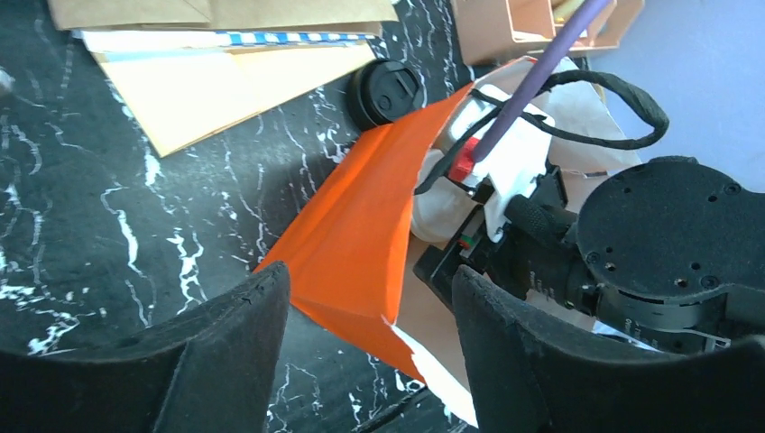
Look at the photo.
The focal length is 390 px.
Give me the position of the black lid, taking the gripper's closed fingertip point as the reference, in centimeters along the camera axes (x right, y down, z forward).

1.5, -15.9, 29.2

